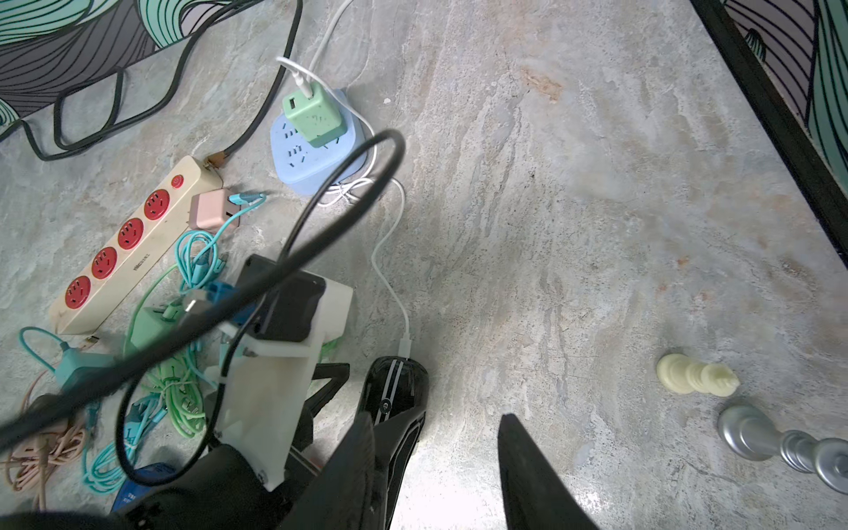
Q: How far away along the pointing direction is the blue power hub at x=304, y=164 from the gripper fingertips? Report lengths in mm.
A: ~263 millimetres
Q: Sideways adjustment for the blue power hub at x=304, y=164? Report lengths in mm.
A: left: 137 millimetres
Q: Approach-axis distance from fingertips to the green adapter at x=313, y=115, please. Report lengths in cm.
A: ~25.0 centimetres
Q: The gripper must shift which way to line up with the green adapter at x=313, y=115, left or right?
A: left
